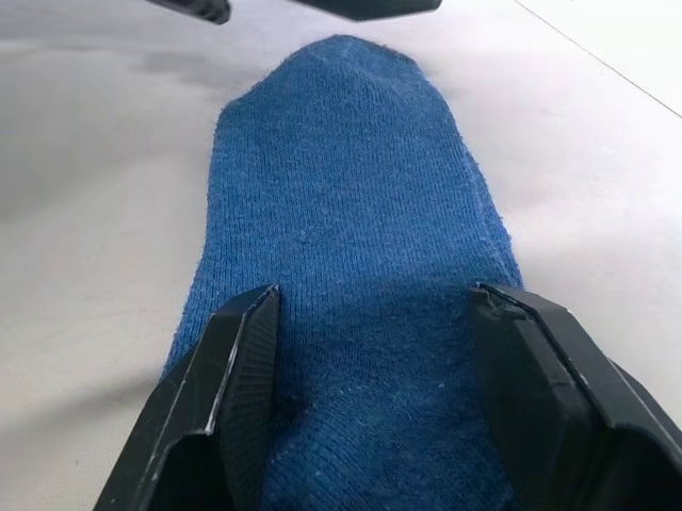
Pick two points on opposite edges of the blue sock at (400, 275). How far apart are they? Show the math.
True size ≈ 8.2 cm
Edges: (197, 269), (520, 280)
Size in pixels = √((520 - 197)² + (280 - 269)²) = 323 px
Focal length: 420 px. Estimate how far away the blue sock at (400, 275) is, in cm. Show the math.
Distance from the camera = focal length · true size / size in pixels = 420 · 8.2 / 323 = 10.7 cm
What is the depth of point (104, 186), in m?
0.129
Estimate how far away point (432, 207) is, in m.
0.116
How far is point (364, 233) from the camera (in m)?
0.111
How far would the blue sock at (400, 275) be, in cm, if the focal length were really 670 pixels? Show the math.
Distance from the camera = focal length · true size / size in pixels = 670 · 8.2 / 323 = 17.0 cm
